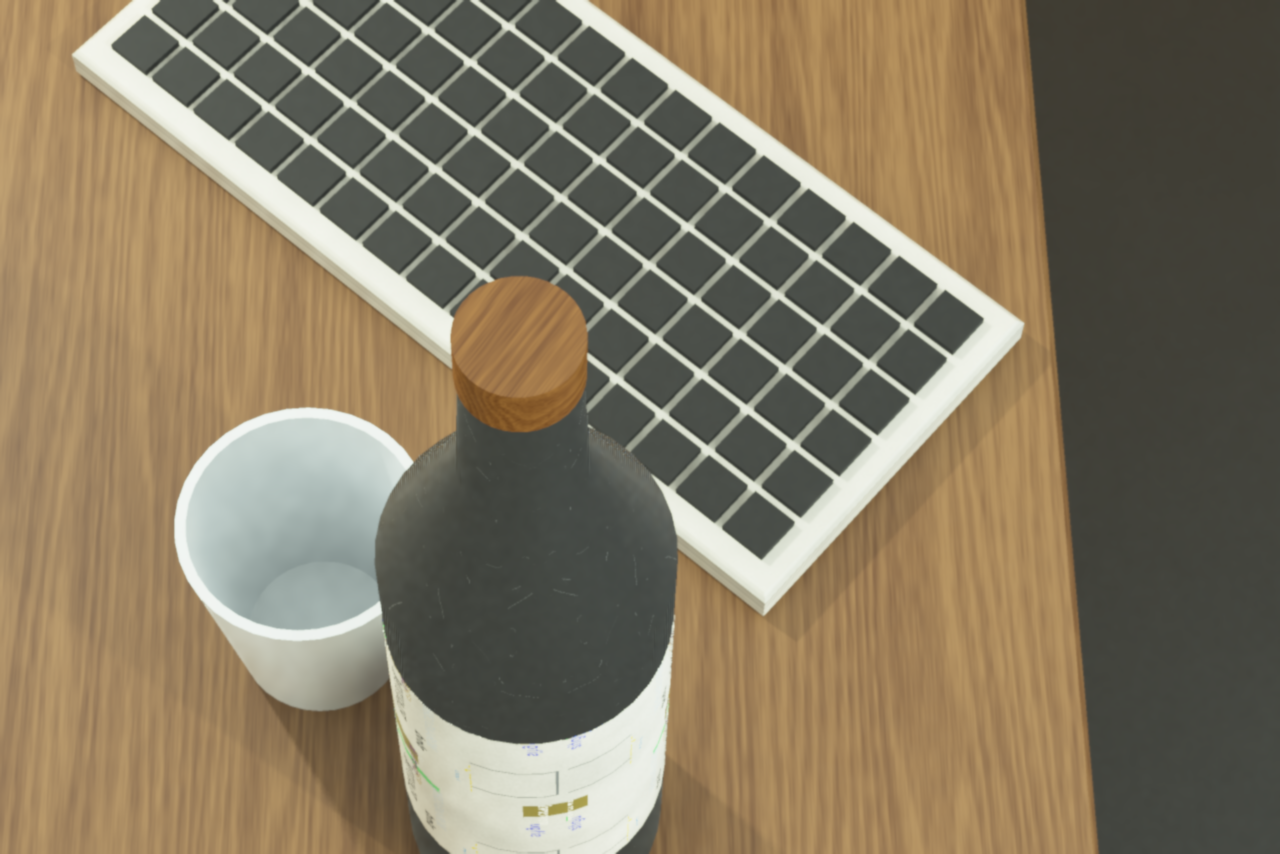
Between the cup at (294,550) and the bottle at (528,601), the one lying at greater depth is the cup.
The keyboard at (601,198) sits 1.046 metres from the camera.
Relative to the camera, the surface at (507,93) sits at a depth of 1.066 metres.
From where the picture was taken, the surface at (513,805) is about 0.863 metres away.
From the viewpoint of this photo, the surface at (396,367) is 1.036 metres away.
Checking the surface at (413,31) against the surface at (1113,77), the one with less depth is the surface at (413,31).
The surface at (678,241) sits 1.039 metres from the camera.
